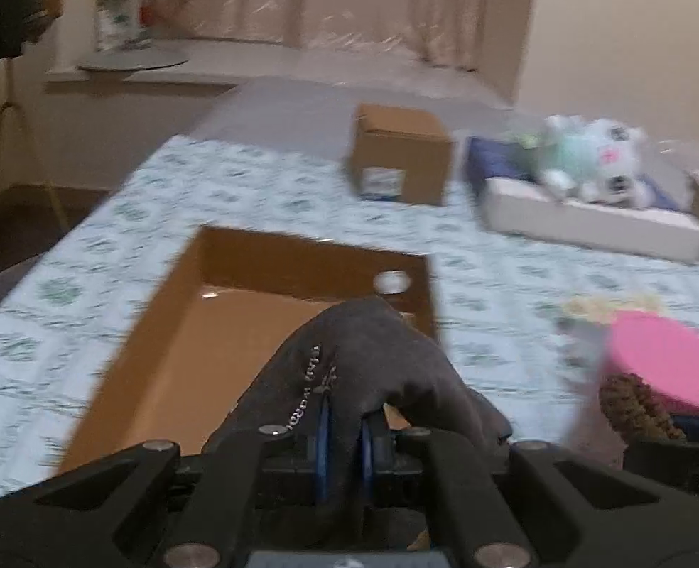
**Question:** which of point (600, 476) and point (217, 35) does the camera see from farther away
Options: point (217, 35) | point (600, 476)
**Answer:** point (217, 35)

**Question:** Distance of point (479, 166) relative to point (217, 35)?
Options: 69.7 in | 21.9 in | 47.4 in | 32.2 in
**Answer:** 69.7 in

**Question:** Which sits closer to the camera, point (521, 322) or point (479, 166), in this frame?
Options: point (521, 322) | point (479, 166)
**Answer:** point (521, 322)

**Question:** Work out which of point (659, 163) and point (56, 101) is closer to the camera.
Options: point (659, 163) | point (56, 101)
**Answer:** point (659, 163)

